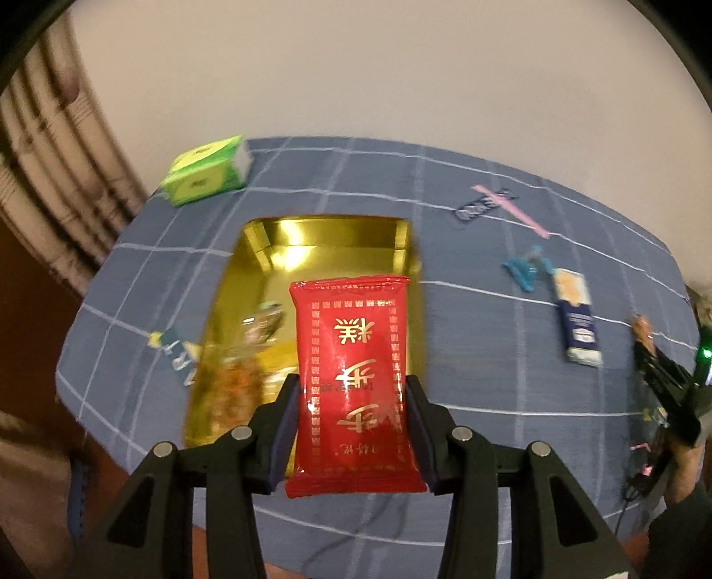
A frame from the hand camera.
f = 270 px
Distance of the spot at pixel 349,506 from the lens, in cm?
17.9
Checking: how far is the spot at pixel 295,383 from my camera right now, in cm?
10.6
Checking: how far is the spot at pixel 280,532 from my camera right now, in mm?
167
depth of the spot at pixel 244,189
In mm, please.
375
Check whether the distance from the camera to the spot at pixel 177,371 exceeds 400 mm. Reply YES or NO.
NO.
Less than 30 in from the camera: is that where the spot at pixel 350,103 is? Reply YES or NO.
YES.
